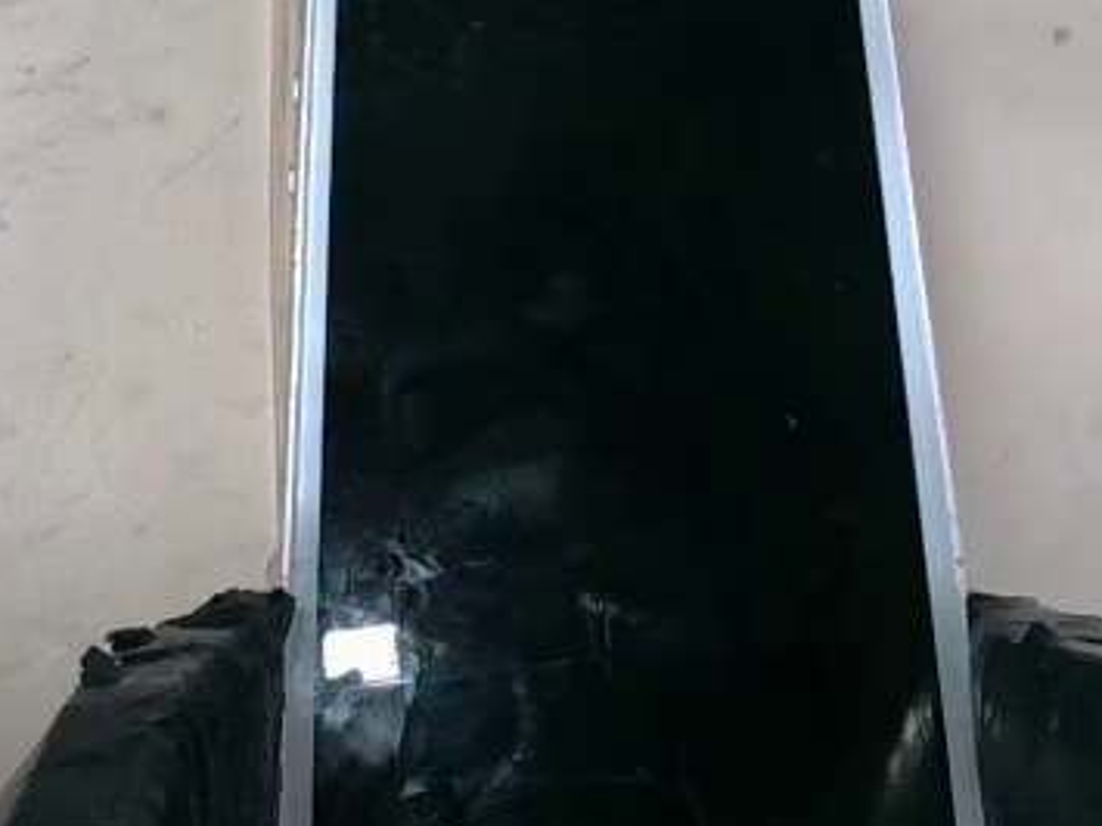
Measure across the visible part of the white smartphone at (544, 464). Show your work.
Physical span ≈ 5.6 cm
Edges: (291, 468), (946, 459)
Span in pixels = √((946 - 291)² + (468 - 459)²) = 655 px
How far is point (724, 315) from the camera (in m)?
0.109
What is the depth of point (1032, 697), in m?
0.087
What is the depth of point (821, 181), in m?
0.113
